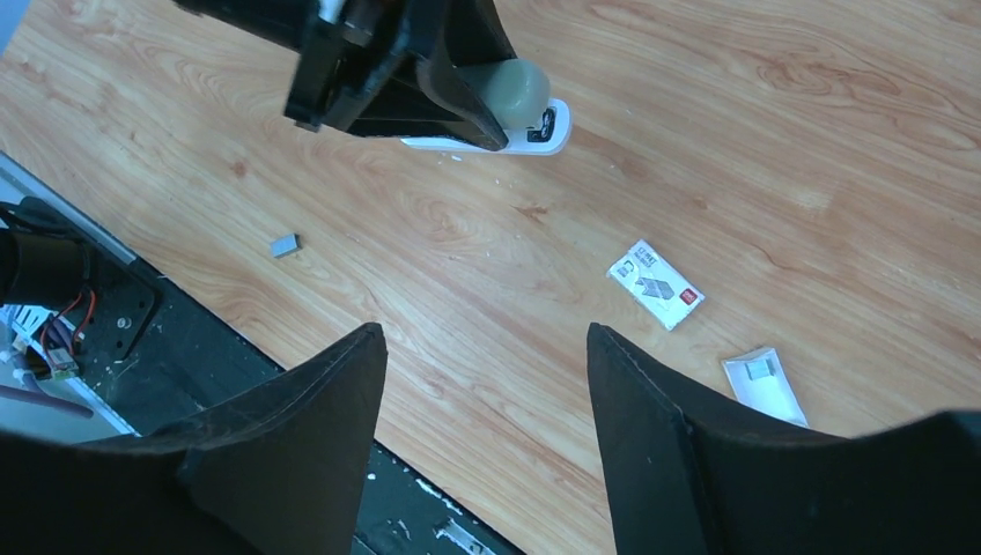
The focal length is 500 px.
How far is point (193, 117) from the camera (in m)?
0.449
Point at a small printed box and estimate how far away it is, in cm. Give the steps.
Pixel: (642, 271)
Edges: (624, 256), (687, 314)
Apparent size = √((687 - 624)² + (314 - 256)²) = 86 px
Physical size ≈ 5.2 cm
Depth = focal length × physical size / apparent size = 500 × 5.2 / 86 = 30.2 cm
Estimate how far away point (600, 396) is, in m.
0.126
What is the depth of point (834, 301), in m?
0.302
